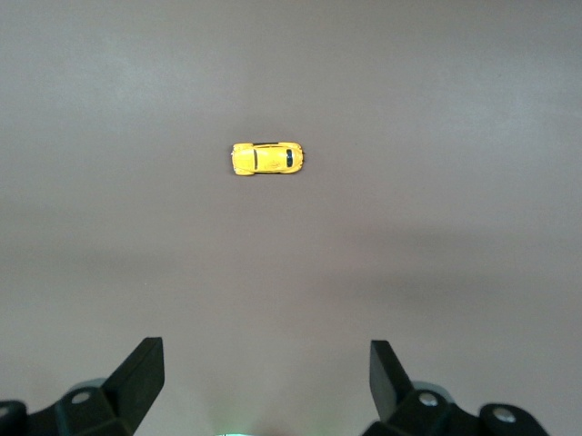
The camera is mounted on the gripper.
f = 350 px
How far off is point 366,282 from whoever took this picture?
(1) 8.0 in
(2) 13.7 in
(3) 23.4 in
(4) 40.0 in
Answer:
3
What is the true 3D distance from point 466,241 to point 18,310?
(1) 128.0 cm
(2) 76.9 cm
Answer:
2
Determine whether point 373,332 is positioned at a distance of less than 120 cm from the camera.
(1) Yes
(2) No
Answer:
1
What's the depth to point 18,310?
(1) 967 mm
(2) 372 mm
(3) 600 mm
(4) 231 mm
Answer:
3
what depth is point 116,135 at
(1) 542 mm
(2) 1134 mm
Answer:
1
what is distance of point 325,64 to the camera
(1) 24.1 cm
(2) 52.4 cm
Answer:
2
